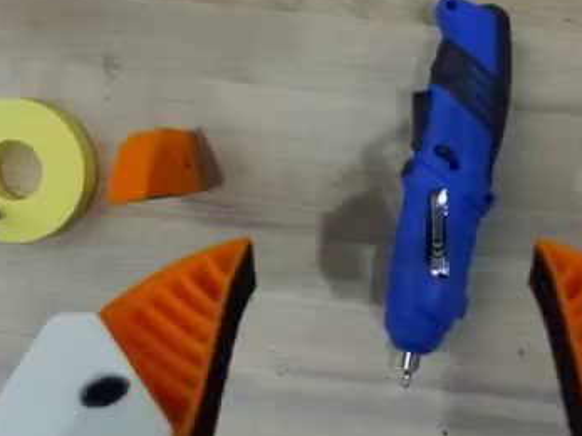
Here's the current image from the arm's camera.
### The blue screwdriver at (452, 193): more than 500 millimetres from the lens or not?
nope

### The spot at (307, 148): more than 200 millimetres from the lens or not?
yep

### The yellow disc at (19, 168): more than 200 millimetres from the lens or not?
yep

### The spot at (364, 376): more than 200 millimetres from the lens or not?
yep

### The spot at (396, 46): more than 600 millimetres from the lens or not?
nope

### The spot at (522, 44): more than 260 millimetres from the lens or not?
yep

